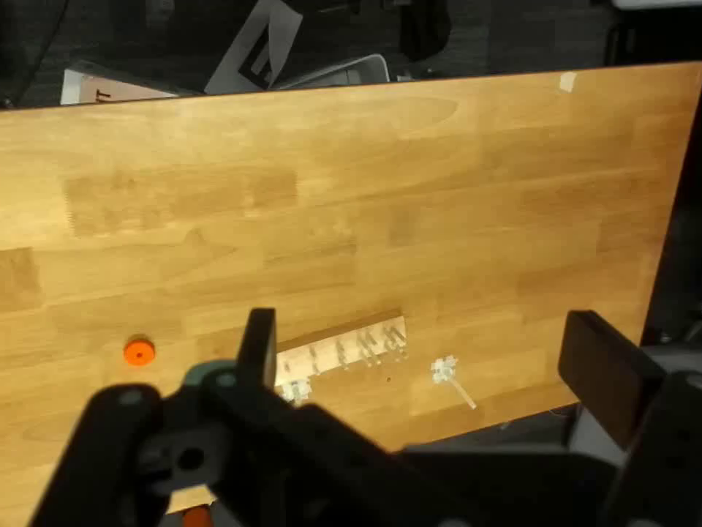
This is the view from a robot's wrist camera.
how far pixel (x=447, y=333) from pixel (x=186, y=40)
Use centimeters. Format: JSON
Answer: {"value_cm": 99.5}
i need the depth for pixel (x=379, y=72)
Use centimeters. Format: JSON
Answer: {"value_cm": 142.4}
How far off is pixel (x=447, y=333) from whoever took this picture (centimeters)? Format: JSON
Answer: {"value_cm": 86.6}
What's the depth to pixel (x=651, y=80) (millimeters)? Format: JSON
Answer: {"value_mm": 828}
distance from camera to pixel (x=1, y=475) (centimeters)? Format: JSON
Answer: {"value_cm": 67.4}
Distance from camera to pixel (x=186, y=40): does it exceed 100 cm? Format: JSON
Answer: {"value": true}
